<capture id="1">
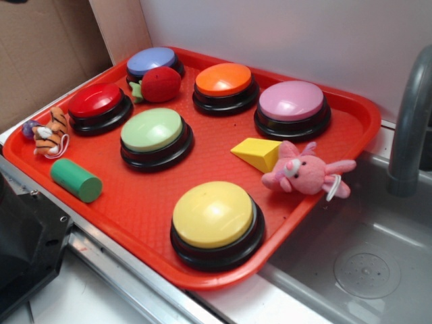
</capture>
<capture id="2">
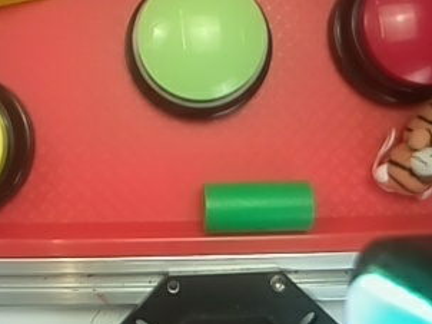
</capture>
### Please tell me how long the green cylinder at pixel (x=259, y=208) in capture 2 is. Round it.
Approximately 0.06 m

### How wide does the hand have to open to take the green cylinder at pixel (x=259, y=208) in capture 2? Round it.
Approximately 0.03 m

